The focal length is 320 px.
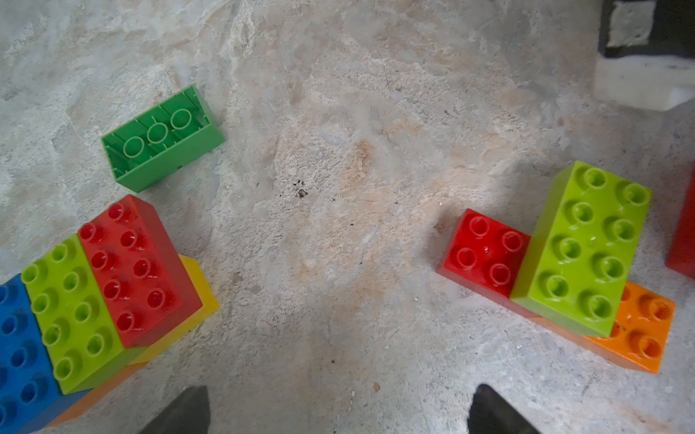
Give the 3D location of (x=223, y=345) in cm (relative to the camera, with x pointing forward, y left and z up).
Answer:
(17.0, 6.7, -6.4)

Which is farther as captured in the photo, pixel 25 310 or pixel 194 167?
pixel 194 167

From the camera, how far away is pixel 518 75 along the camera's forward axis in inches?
7.69

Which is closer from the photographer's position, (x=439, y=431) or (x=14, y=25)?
(x=439, y=431)

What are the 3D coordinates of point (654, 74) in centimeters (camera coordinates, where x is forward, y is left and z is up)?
(11.2, -10.5, 4.6)

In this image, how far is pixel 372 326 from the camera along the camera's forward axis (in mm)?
166

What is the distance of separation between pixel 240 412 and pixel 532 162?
0.656 feet

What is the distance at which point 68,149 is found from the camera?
0.211m

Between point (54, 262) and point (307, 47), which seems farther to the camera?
point (307, 47)

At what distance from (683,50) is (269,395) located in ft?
0.674

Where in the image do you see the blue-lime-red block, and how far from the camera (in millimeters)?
[78, 306], 140 millimeters

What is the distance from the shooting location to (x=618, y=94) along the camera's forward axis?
12.5cm

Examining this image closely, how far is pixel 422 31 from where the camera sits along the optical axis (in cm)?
20.9

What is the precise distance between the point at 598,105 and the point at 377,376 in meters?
0.188

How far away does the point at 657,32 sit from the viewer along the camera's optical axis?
103mm

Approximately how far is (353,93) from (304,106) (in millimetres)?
32

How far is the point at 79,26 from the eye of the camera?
9.39 inches

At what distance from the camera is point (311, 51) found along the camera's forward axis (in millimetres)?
214
